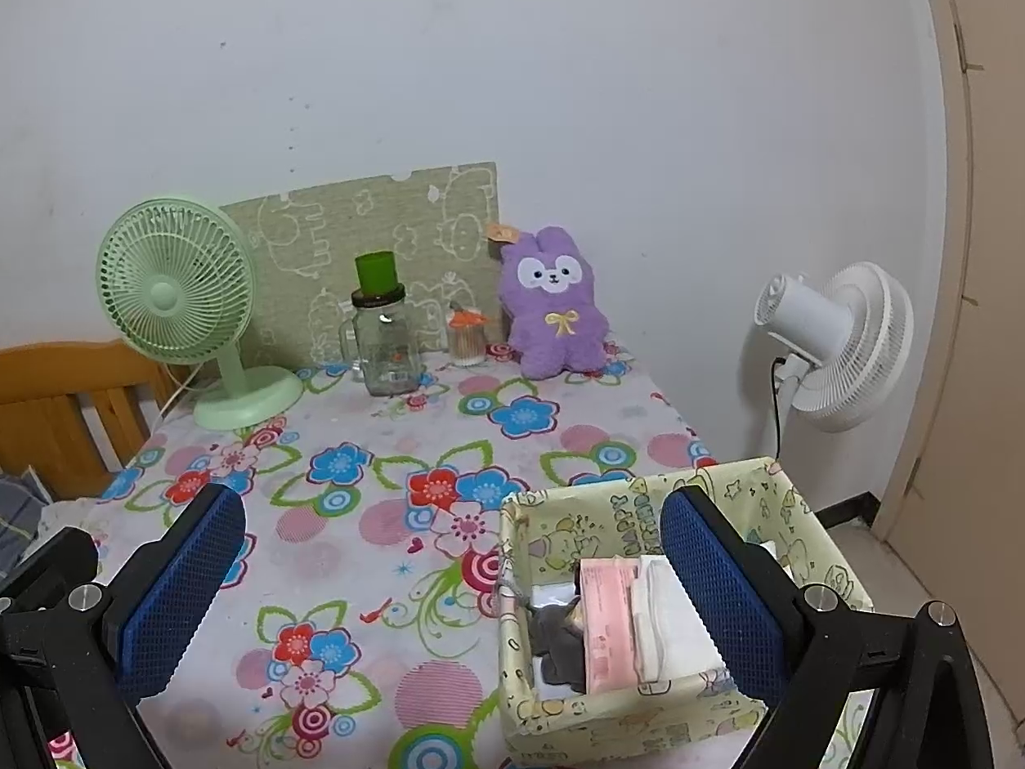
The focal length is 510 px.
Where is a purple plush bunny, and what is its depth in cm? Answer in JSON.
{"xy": [557, 305], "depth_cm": 65.8}
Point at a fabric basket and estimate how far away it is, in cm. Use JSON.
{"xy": [628, 714], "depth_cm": 16.0}
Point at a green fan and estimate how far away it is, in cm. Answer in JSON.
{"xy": [185, 300], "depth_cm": 52.8}
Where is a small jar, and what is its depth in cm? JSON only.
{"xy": [468, 337], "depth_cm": 71.3}
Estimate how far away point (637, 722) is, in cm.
16.5
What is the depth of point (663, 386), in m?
0.850
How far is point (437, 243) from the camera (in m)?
0.747
